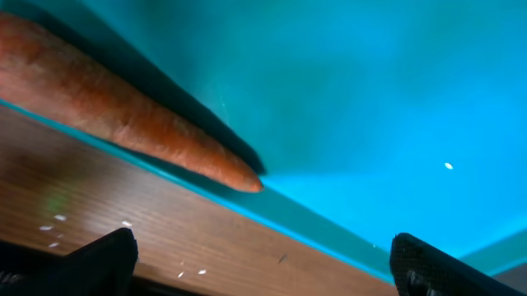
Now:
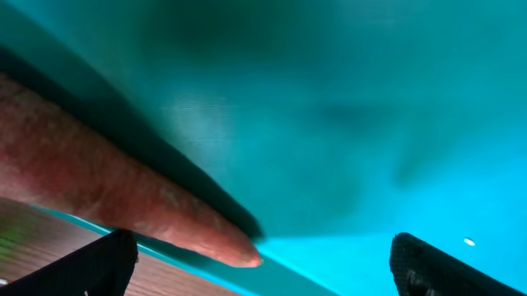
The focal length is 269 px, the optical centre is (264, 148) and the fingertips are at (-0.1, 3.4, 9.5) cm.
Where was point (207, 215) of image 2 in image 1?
[212, 143]
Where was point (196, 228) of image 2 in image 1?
[204, 152]
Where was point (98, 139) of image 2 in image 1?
[121, 80]
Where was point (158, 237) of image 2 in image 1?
[174, 160]
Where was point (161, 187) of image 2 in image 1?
[174, 119]
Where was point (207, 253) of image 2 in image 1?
[215, 176]
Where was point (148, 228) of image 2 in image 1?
[166, 151]
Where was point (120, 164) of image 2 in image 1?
[140, 99]
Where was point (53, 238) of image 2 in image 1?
[95, 177]
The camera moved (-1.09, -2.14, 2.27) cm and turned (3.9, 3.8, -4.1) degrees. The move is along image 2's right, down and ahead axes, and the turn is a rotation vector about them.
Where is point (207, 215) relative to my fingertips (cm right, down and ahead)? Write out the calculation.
Match in image 1: (212, 143)
Lens distortion: small
With the camera's turn undone = (212, 143) rotated by (-3.9, -3.8, 4.1) degrees = (193, 157)
Disparity in y = 157 - 215 = -58 px
Pixels from centre = 157 - 148 = 9 px
Depth = (focal length * move down - pixels from centre * move ahead) / disparity = (269 * (-2.14) - 9 * 2.27) / (-58) = (-575.66 - 20.43) / (-58) = -596.09 / (-58) = 10.3 cm
Right of the camera = (x - centre x) * depth / focal length = (207 - 264) * 10.3 / 269 = -2.2 cm
Down from the camera = (y - centre y) * depth / focal length = (215 - 148) * 10.3 / 269 = 2.6 cm
From the fingertips = (right, down, depth) - fingertips = (-2.2, 2.6, 10.3) - (-0.1, 3.4, 9.5) = (-2.1, -0.8, 0.8) cm
Between the fingers? maybe
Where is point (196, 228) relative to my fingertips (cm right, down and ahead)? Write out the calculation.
Match in image 1: (204, 152)
Lens distortion: small
With the camera's turn undone = (204, 152) rotated by (-3.9, -3.8, 4.1) degrees = (184, 166)
Disparity in y = 166 - 228 = -62 px
Pixels from centre = 166 - 148 = 18 px
Depth = (focal length * move down - pixels from centre * move ahead) / disparity = (269 * (-2.14) - 18 * 2.27) / (-62) = (-575.66 - 40.86) / (-62) = -616.52 / (-62) = 9.9 cm
Right of the camera = (x - centre x) * depth / focal length = (196 - 264) * 9.9 / 269 = -2.5 cm
Down from the camera = (y - centre y) * depth / focal length = (228 - 148) * 9.9 / 269 = 2.9 cm
From the fingertips = (right, down, depth) - fingertips = (-2.5, 2.9, 9.9) - (-0.1, 3.4, 9.5) = (-2.4, -0.5, 0.4) cm
Between the fingers? maybe
